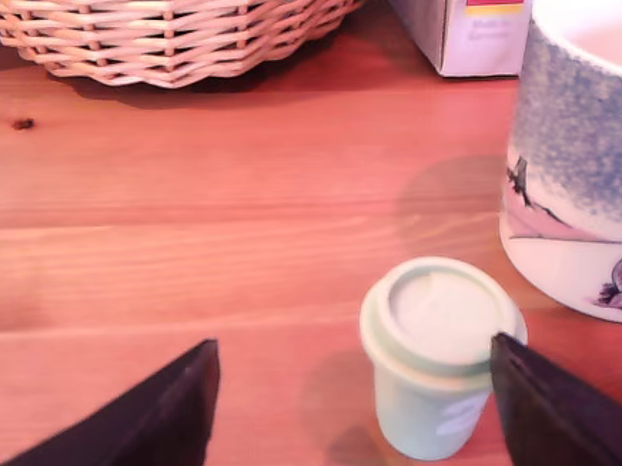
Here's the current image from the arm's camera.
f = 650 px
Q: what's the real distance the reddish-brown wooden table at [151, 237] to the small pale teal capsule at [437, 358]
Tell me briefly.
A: 12.7 centimetres or so.
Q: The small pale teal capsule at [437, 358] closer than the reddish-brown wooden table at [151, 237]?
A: Yes.
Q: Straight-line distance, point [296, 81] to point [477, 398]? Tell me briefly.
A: Somewhere around 21.2 centimetres.
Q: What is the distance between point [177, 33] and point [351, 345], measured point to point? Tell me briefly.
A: They're about 15.6 centimetres apart.
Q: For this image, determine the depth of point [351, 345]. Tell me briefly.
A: 19.0 centimetres, roughly.
